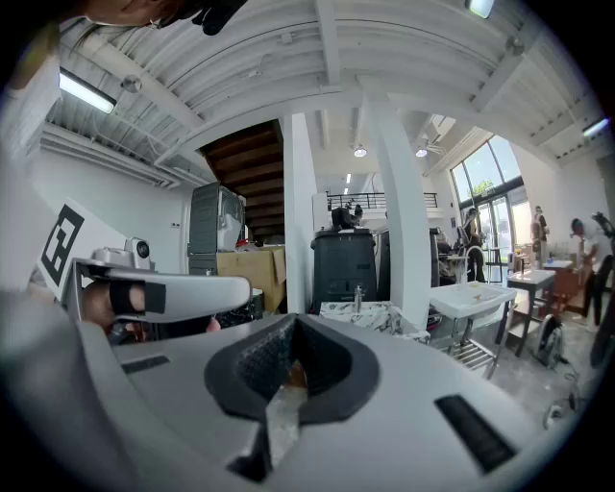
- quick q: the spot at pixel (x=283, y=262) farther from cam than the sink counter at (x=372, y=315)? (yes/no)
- Yes.
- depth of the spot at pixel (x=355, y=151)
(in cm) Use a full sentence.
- The camera is separated from the spot at pixel (x=355, y=151) by 489.9 cm.
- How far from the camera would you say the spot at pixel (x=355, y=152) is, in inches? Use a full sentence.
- The camera sees the spot at pixel (x=355, y=152) at a depth of 192.4 in.
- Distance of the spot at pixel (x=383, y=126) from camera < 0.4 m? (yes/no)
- No.
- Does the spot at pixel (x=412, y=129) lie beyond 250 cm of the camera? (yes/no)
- Yes.
